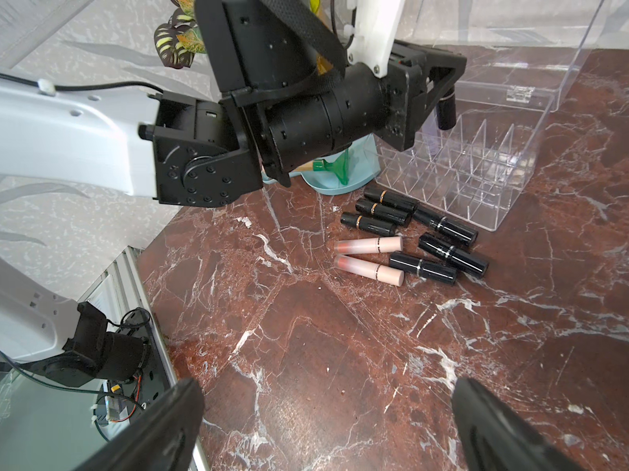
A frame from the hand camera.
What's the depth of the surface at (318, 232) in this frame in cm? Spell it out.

forty-two centimetres

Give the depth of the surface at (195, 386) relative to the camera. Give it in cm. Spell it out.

nine centimetres

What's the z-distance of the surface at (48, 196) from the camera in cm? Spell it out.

fifty-six centimetres

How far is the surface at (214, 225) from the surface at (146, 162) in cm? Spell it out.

thirty-eight centimetres

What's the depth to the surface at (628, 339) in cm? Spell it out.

twenty-one centimetres

